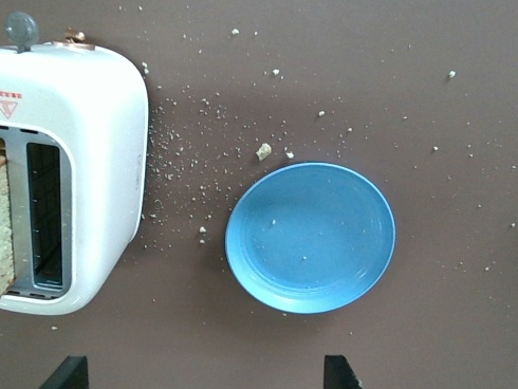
To be level with the toaster at (91, 173), the gripper must still advance 16 centimetres.
From the wrist cam's viewpoint, getting the tool on the toaster at (91, 173) means going up.
Aligning the TCP with the toaster at (91, 173) requires a shift to the left.
